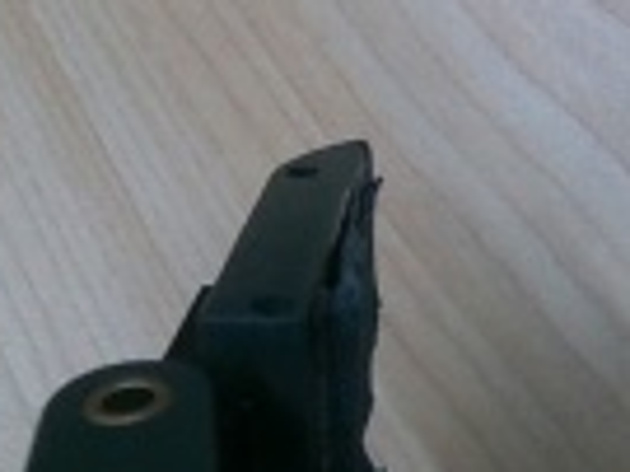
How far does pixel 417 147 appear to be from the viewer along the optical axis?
13.7 centimetres

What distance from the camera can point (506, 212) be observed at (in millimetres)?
132

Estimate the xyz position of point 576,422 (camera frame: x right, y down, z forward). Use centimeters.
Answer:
(3.2, 2.3, 12.2)

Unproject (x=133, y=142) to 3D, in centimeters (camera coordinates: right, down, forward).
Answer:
(-2.4, -1.3, 14.4)

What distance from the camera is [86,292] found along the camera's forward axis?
0.138 meters

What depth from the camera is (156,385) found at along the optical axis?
7.1cm

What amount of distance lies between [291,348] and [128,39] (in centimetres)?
9.0

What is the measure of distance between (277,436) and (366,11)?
0.283 feet

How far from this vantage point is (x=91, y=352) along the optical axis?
135 mm

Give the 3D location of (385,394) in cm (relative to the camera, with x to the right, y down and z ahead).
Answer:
(0.9, 1.9, 12.7)

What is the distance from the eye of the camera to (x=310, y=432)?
0.073 m

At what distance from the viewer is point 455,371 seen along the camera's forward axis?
127mm

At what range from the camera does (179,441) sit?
0.065 m

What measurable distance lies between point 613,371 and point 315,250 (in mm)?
59

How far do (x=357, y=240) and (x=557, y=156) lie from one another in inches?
2.06

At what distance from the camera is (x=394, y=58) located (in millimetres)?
142

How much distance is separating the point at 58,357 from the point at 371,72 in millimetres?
55
